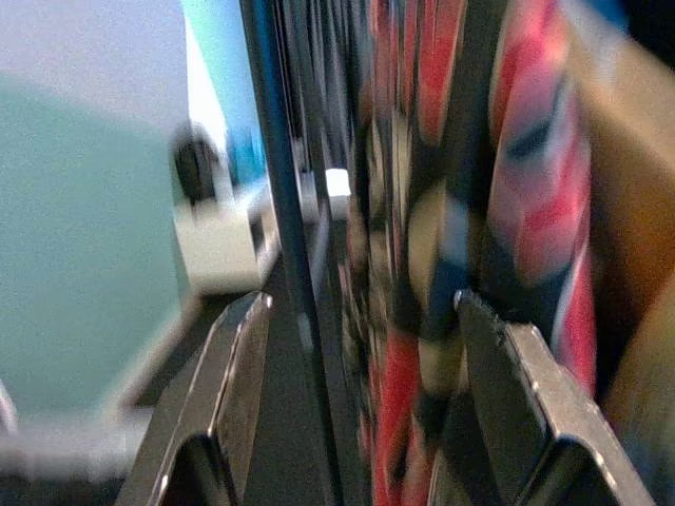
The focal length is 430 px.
1. how far the spot at (527, 436) from the spot at (451, 389)
[inches] No need to be exact.
2 inches
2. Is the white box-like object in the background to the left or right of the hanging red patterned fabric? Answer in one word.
Left
3. From where this photo was taken, how far away is the spot at (535, 358)? [inches] No need to be exact.
3 inches
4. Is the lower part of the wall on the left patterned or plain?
Plain, pale green
5. Which one is more in the foreground, the spot at (525, 74) or the spot at (428, 322)?
the spot at (525, 74)
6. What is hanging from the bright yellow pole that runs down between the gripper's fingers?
The pole is dark, not yellow
7. Straight-line distance, the spot at (428, 322) to the spot at (480, 168)? [inches] No need to be exact.
2 inches
